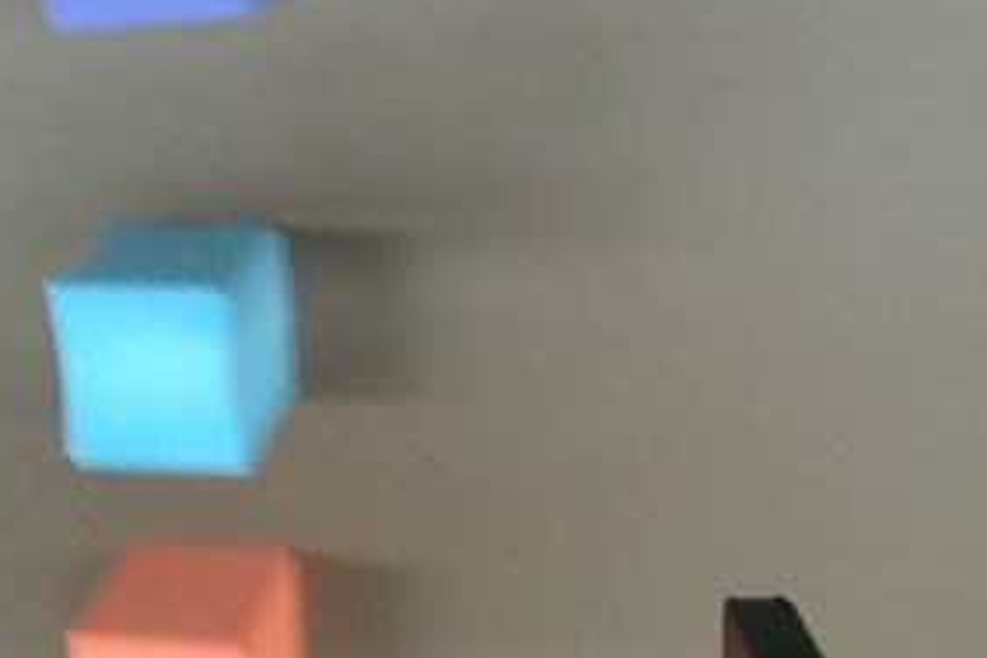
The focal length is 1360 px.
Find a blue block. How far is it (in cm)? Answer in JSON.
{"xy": [176, 320], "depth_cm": 41.3}
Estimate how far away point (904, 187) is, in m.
0.424
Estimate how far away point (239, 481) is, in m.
0.494
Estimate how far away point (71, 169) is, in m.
0.469
